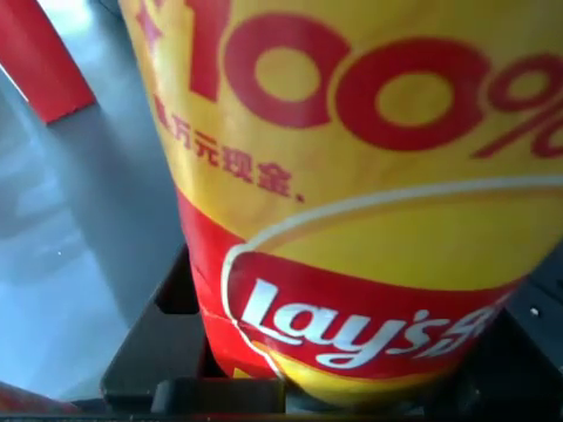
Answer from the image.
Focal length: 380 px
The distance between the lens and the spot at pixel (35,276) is 28 cm.
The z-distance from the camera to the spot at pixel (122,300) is 26 cm.
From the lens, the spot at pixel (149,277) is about 27 cm away.
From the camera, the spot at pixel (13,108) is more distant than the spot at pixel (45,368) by 19 cm.
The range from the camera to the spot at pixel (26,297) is 27 cm.
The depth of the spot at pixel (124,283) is 27 cm.
